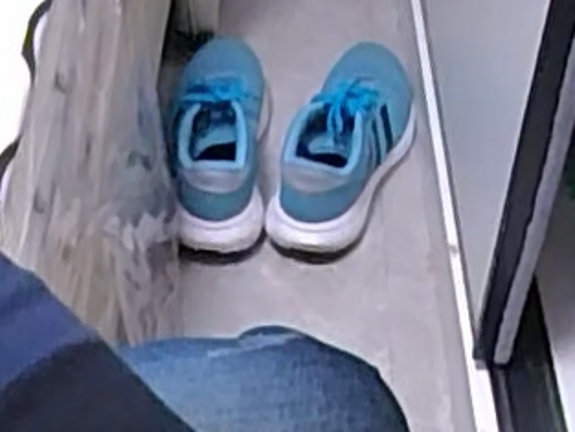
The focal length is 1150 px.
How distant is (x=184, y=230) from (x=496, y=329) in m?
0.403

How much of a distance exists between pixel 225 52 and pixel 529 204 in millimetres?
612

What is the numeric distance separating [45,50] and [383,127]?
63.8 cm

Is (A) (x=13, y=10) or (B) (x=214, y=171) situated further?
(B) (x=214, y=171)

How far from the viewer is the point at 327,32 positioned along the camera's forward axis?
1.586 m

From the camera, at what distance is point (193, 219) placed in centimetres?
121.3

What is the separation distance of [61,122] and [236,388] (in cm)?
38.2

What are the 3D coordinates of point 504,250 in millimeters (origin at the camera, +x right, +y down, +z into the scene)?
(168, 27, 890)

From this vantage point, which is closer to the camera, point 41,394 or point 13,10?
point 41,394

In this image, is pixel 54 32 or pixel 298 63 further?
pixel 298 63

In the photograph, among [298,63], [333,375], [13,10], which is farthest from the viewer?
[298,63]

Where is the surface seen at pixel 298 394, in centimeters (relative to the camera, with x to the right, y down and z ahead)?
(0.4, 6.6, 42.7)

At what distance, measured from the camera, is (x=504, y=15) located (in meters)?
1.660

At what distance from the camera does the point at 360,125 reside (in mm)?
1255

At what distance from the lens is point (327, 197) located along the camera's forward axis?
3.967ft

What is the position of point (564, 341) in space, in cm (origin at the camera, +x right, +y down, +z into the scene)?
(24.8, 11.2, 102.8)

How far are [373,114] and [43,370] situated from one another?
100.4 cm

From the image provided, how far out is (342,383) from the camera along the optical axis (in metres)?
0.446

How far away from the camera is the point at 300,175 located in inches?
47.53

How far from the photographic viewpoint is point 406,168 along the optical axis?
1.323 meters

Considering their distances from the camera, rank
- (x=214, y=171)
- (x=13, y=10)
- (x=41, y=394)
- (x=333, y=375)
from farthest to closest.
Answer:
(x=214, y=171)
(x=13, y=10)
(x=333, y=375)
(x=41, y=394)

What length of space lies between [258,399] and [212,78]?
859 mm

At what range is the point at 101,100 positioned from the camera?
87.4 centimetres
